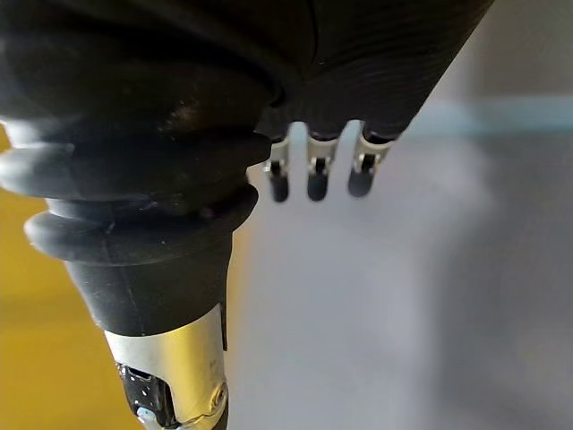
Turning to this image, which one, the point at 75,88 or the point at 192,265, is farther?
the point at 192,265

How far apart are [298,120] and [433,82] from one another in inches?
1.65

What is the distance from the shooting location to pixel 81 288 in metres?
0.07

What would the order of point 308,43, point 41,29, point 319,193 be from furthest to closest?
point 319,193 > point 308,43 > point 41,29

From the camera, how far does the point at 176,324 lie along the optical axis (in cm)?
8.0

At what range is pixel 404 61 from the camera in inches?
2.60

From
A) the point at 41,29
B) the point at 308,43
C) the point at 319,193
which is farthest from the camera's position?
the point at 319,193

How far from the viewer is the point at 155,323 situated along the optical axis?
0.08m

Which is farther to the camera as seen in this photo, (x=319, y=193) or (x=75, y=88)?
(x=319, y=193)

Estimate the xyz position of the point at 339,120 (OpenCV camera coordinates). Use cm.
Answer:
(2.1, -3.7, 9.4)

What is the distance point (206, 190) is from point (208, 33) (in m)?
0.03

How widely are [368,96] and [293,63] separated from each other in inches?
1.17

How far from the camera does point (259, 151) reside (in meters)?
0.07

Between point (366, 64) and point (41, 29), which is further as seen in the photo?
point (366, 64)

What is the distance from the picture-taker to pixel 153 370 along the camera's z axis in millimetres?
82

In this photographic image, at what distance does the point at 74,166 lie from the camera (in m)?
0.05

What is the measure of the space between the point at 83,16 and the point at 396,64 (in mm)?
65

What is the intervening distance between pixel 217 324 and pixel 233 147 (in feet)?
0.21

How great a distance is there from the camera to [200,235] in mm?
65

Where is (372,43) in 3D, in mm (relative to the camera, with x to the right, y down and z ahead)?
(21, -41, 60)

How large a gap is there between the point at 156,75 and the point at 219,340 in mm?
85

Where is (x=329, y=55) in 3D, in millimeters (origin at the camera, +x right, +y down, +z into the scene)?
(12, -40, 63)

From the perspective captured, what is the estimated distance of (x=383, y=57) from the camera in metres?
0.07
